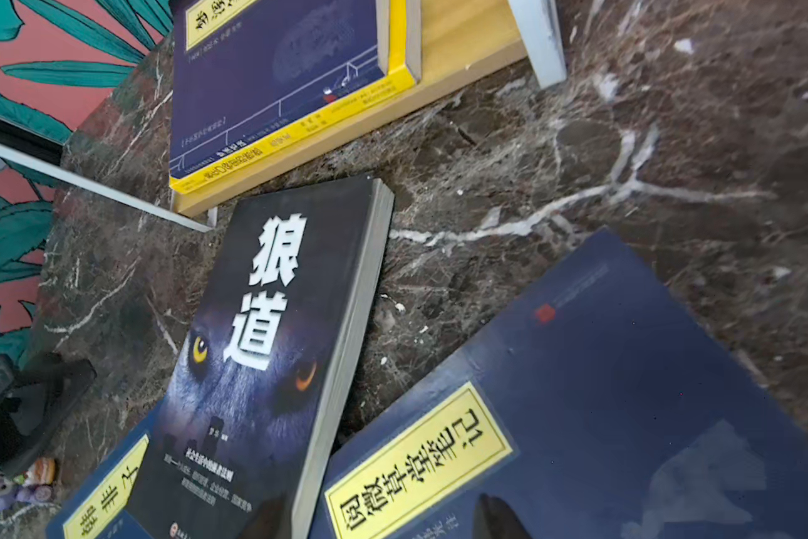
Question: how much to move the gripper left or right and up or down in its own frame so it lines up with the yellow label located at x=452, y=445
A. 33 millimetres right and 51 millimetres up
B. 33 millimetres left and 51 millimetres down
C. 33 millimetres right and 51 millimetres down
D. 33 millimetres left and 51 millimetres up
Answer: C. 33 millimetres right and 51 millimetres down

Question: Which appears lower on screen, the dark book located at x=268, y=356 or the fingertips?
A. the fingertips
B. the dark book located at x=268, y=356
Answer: A. the fingertips

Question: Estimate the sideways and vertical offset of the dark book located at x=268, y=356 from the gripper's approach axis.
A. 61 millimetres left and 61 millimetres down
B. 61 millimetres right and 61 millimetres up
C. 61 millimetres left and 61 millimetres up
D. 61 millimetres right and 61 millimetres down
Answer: A. 61 millimetres left and 61 millimetres down

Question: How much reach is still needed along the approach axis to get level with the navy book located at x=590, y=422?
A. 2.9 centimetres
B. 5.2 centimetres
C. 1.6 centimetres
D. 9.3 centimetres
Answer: B. 5.2 centimetres

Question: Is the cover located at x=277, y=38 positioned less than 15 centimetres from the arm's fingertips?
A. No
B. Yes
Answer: A. No

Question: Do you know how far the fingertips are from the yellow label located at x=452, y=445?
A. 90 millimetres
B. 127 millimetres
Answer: A. 90 millimetres

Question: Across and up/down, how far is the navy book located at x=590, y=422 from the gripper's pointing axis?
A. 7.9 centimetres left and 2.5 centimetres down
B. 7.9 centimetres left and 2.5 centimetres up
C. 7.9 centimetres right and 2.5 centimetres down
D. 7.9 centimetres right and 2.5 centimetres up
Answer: C. 7.9 centimetres right and 2.5 centimetres down

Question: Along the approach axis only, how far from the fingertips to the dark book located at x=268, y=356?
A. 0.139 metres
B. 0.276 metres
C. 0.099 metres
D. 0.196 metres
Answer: A. 0.139 metres

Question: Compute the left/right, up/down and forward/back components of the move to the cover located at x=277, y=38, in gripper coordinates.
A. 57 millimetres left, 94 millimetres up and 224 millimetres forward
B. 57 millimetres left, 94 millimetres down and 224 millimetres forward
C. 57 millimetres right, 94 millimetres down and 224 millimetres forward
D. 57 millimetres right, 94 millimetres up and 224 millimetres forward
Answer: A. 57 millimetres left, 94 millimetres up and 224 millimetres forward

